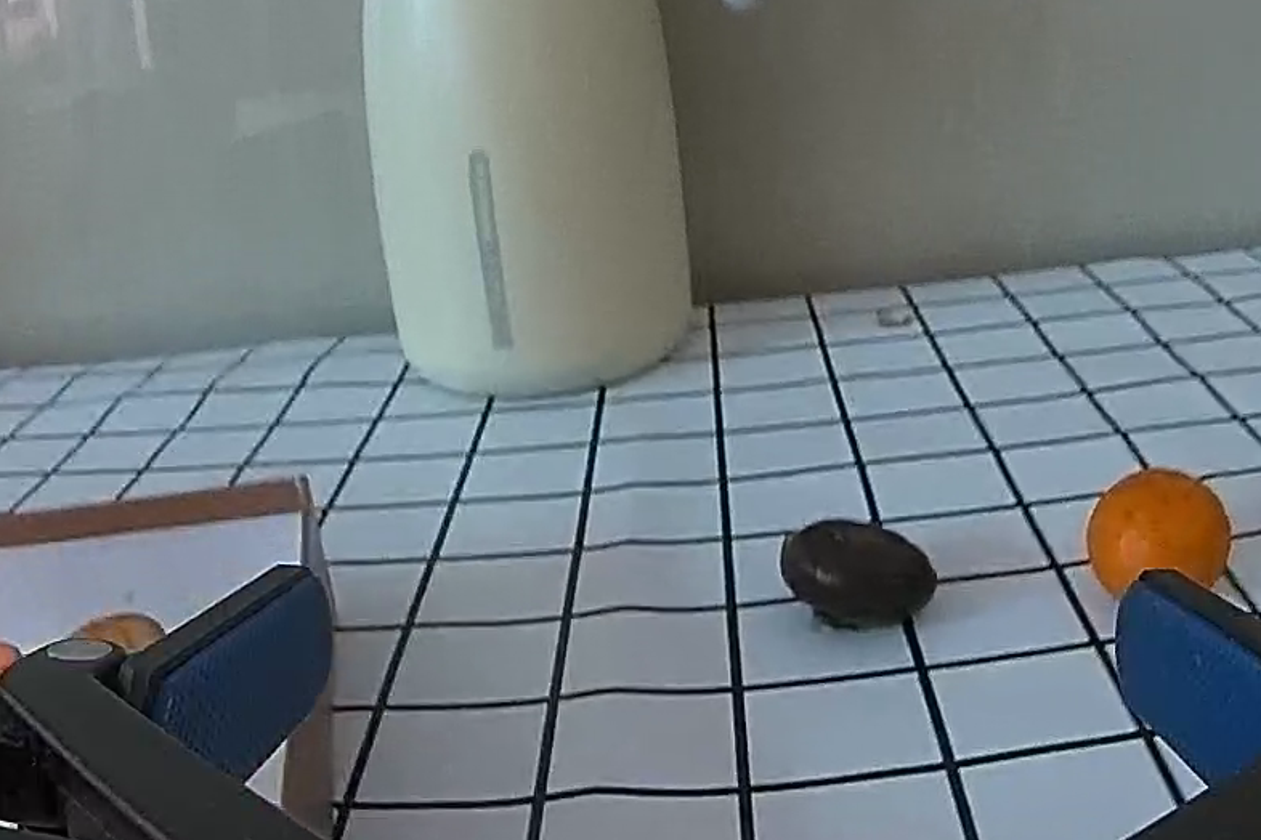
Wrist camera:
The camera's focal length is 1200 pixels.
> To pan the camera from the tall cream thermos jug toward the orange located at (1160, 516), which way should it not turn, right or left?
left
> Which should a helper touch first if told to work through the objects from left to right in this photo, the tall cream thermos jug or the orange located at (1160, 516)?
the tall cream thermos jug
> If the two were slid sideways, each keeping its distance from the camera, until they overlapped in the picture, which of the tall cream thermos jug or the orange located at (1160, 516) would be on top?
the orange
> Would a camera move just long enough to touch the tall cream thermos jug be too short to touch the dark brown fruit located at (857, 574)?
no
